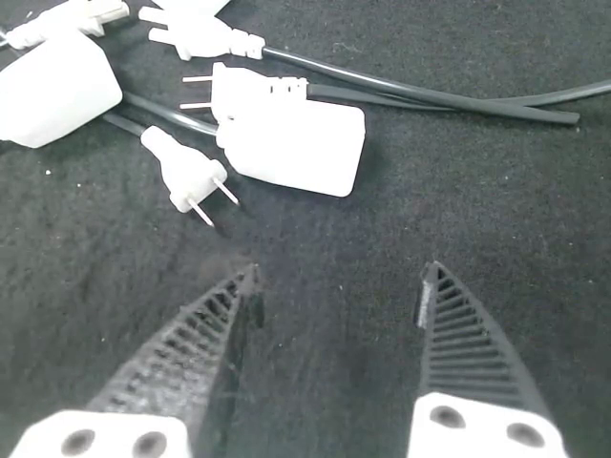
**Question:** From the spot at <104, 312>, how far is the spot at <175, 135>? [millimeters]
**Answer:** 79

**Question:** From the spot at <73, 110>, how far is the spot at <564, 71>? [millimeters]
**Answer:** 202

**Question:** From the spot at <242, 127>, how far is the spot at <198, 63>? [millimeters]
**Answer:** 49

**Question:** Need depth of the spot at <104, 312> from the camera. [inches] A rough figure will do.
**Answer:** 7

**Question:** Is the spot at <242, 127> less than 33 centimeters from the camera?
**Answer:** yes

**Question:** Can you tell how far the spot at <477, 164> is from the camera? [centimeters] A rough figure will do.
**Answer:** 17

